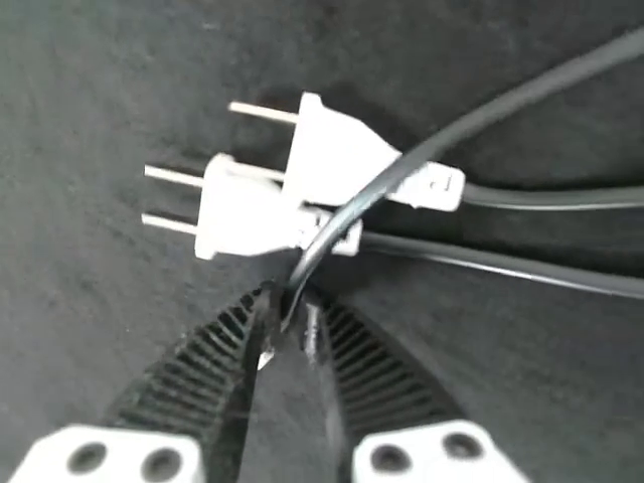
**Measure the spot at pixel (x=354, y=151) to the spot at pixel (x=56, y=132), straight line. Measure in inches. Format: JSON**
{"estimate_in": 3}

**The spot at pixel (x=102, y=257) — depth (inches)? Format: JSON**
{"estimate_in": 5}

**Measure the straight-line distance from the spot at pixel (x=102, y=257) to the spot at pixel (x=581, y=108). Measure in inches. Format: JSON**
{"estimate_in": 5}

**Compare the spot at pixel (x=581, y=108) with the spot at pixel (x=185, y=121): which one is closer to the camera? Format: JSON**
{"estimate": "spot at pixel (x=581, y=108)"}

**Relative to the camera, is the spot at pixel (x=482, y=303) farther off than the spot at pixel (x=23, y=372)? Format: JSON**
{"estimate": false}

